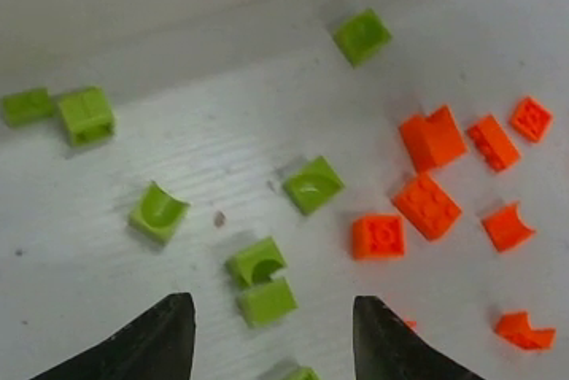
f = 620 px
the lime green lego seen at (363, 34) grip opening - 2.0 cm
